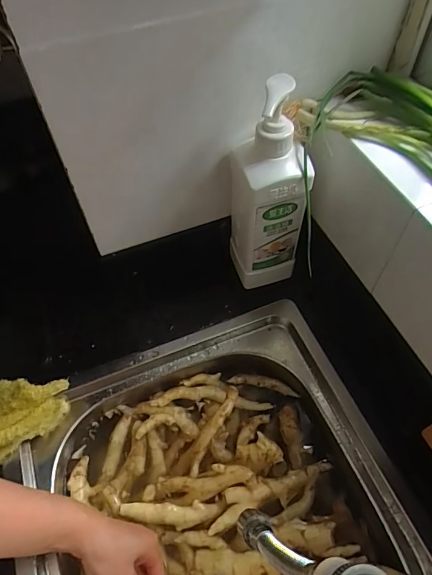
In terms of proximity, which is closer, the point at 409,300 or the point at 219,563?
the point at 219,563

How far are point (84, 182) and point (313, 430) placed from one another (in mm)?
454

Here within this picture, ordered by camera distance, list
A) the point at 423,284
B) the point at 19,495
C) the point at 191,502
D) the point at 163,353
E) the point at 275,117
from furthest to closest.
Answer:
the point at 423,284
the point at 163,353
the point at 191,502
the point at 275,117
the point at 19,495

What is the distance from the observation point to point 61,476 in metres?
0.503

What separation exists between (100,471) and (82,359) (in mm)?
146

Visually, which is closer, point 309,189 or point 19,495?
point 19,495

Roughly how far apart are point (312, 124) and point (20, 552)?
0.511 m

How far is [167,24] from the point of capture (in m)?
0.361

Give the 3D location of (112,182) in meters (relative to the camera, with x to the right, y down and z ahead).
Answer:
(-0.142, -0.145, 0.560)

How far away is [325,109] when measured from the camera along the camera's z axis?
45.3cm

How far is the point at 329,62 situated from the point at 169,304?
37.0 centimetres

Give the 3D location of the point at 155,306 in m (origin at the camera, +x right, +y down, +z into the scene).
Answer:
(-0.089, 0.027, 0.600)

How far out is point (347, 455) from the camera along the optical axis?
1.625 ft

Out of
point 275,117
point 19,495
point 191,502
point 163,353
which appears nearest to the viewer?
point 19,495

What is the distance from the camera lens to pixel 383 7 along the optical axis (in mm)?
454

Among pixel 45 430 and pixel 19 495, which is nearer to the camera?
pixel 19 495

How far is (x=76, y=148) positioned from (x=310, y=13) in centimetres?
29.9

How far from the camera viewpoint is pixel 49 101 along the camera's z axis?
0.421 metres

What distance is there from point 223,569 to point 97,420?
9.12 inches

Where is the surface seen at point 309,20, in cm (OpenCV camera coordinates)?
(9.5, -27.1, 41.4)

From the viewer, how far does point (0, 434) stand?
0.452 m

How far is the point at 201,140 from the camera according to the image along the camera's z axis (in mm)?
510

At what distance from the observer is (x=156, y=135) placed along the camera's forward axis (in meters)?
0.504
